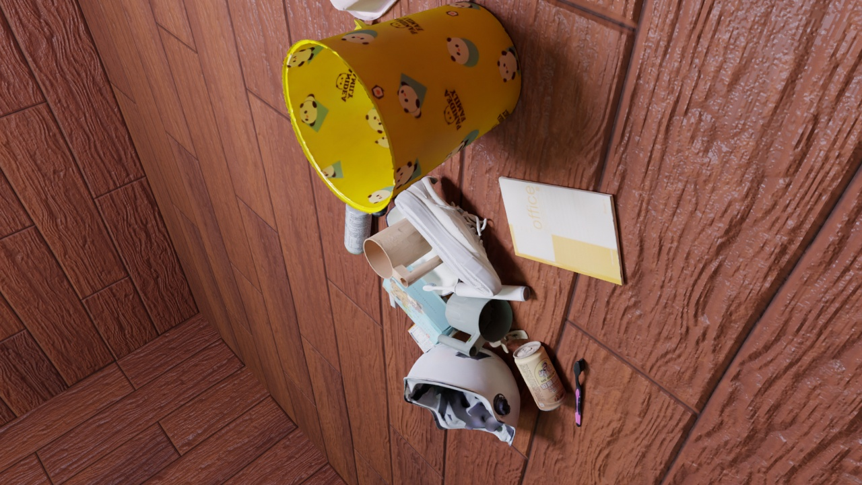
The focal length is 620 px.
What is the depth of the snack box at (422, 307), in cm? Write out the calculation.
Edges: (392, 277), (449, 334)
Actual size ≈ 16.2 cm
Size in the image = √((449 − 392)² + (334 − 277)²) = 81 px
Distance from the camera = focal length × actual size / size in the image = 620 × 16.2 / 81 = 124.0 cm
